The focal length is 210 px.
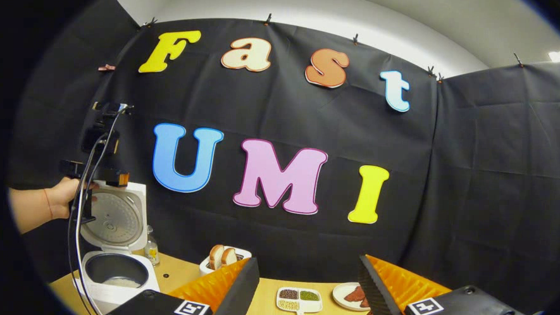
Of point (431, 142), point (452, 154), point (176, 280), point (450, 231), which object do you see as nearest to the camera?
point (176, 280)

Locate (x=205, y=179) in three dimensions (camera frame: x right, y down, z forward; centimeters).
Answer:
(-31.5, 10.3, 81.5)

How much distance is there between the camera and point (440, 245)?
662 millimetres

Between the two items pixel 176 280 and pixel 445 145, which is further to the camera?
pixel 445 145

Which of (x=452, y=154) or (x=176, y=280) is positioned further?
(x=452, y=154)

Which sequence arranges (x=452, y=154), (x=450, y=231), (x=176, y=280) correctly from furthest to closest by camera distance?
(x=452, y=154)
(x=450, y=231)
(x=176, y=280)

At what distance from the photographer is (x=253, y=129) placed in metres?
0.84

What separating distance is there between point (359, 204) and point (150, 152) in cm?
98.9

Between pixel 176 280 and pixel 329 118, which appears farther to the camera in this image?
pixel 329 118

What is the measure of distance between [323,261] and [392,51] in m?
1.40

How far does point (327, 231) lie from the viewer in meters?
0.82

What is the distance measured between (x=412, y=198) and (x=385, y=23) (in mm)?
1394

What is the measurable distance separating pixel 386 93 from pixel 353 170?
1.629ft

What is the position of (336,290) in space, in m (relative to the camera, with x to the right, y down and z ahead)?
(0.190, 0.560, 0.578)

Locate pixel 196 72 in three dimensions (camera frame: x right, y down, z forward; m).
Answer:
(-0.412, -0.461, 0.837)

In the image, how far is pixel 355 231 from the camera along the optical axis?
829 mm

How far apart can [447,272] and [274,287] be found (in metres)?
0.80

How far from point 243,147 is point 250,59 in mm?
484

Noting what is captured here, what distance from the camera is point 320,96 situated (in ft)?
2.87

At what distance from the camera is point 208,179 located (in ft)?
2.68

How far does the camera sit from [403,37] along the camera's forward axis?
1002 mm

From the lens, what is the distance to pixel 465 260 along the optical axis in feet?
1.61

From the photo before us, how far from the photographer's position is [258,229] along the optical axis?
0.81 metres
